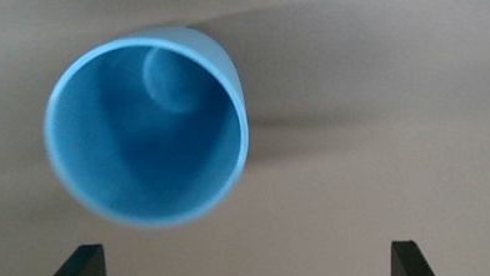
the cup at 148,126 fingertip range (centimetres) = 12.7
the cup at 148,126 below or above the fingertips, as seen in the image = above
